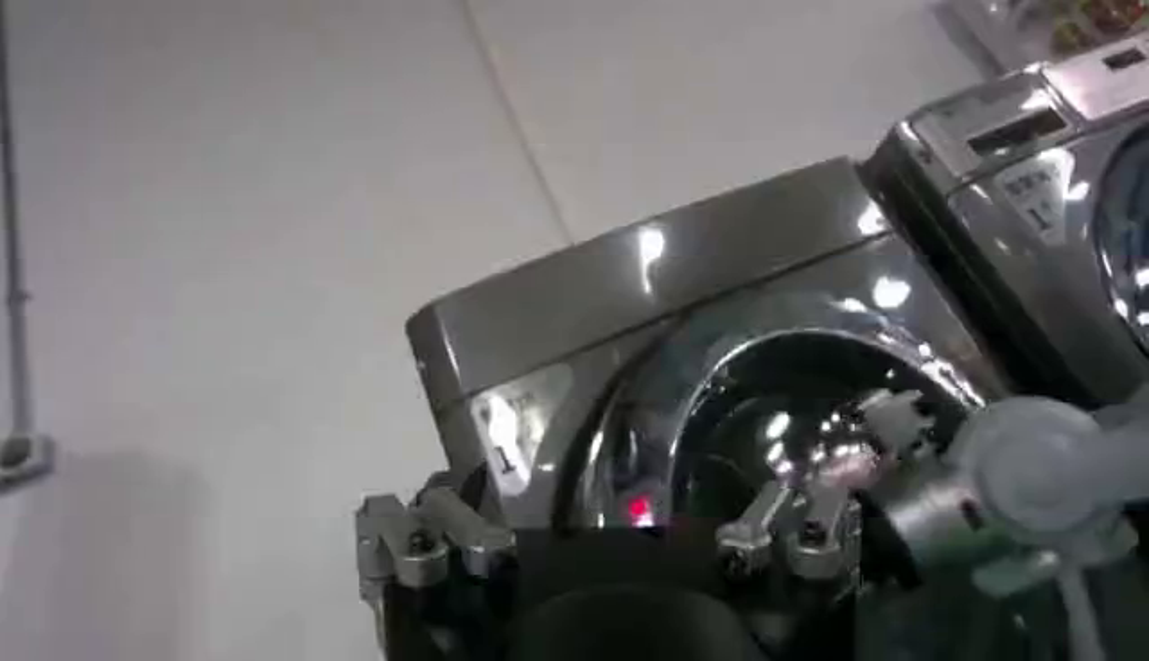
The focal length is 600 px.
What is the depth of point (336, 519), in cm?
132.2
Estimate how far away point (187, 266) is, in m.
1.59
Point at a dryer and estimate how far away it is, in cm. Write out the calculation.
Location: (652, 370)
Endpoints: (446, 449), (942, 290)
Size in pixels = √((942 − 446)² + (449 − 290)²) = 521 px
Real size ≈ 64.8 cm
Depth = focal length × real size / size in pixels = 600 × 64.8 / 521 = 74.6 cm
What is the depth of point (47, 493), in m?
1.34
